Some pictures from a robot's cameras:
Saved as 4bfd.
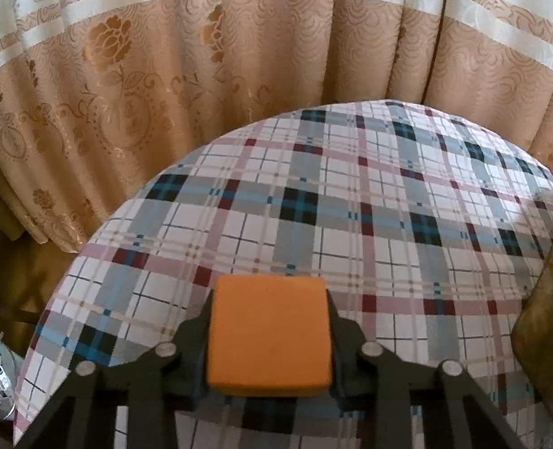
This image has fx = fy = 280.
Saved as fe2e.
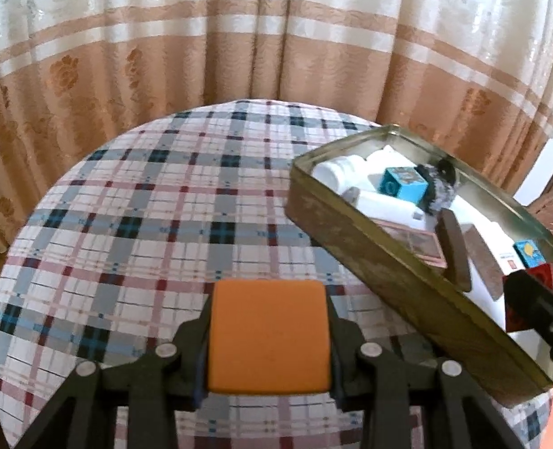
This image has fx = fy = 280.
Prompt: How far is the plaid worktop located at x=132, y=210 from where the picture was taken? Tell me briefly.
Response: That's 22.9 cm.

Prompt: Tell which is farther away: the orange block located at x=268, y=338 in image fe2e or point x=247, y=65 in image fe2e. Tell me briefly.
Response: My answer is point x=247, y=65 in image fe2e.

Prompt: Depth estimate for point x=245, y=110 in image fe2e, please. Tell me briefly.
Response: Roughly 38.0 cm from the viewpoint.

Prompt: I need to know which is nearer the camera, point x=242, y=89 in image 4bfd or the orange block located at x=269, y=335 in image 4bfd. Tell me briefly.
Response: Should be the orange block located at x=269, y=335 in image 4bfd.

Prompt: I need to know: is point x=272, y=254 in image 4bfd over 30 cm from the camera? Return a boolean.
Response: false

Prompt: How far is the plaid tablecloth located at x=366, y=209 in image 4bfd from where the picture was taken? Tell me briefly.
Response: 16.4 cm.

